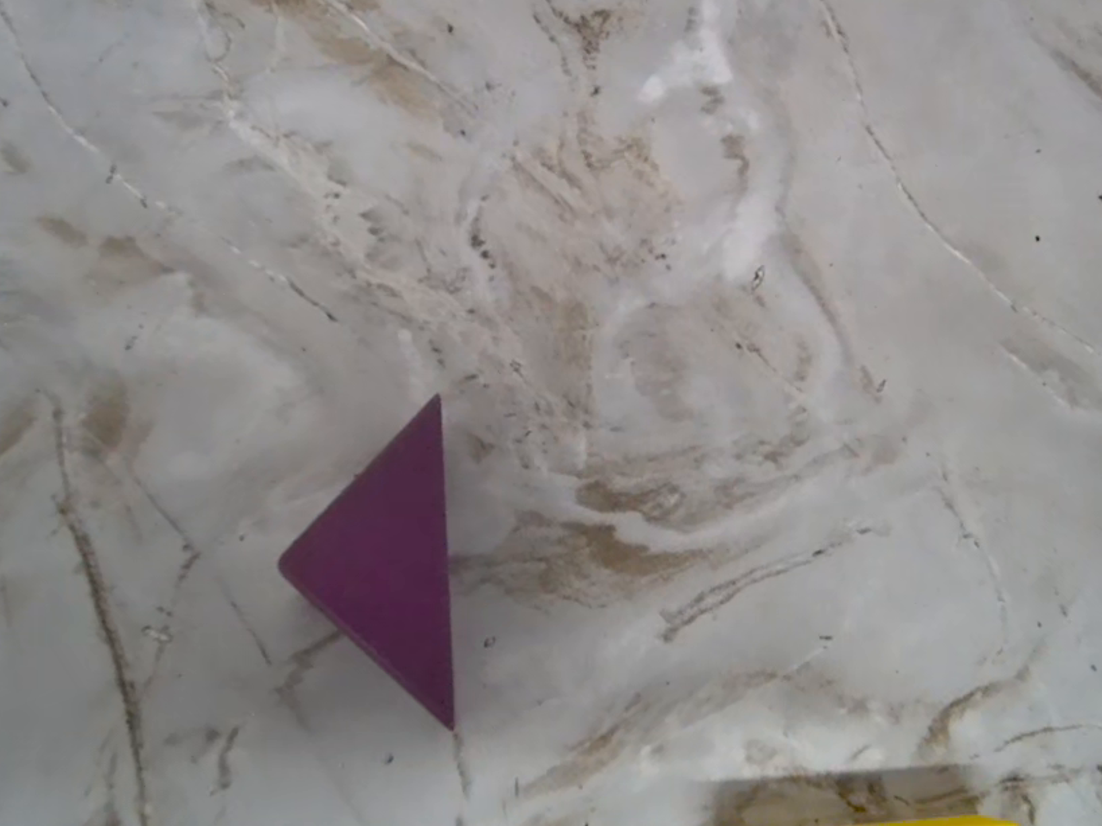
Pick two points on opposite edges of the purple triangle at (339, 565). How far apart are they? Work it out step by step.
Actual span: about 2.9 cm
Edge pixels: (279, 568), (448, 562)
Span in pixels = sqrt((448 - 279)^2 + (568 - 562)^2) = 169 px
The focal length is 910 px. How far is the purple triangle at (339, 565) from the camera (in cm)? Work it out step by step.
Depth = focal length * actual span / span in pixels = 910 * 2.9 / 169 = 15.6 cm
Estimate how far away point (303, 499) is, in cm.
18.8
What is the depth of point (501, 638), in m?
0.19
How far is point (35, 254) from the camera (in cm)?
18.9
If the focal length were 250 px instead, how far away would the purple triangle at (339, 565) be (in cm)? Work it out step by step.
Depth = focal length * actual span / span in pixels = 250 * 2.9 / 169 = 4.3 cm
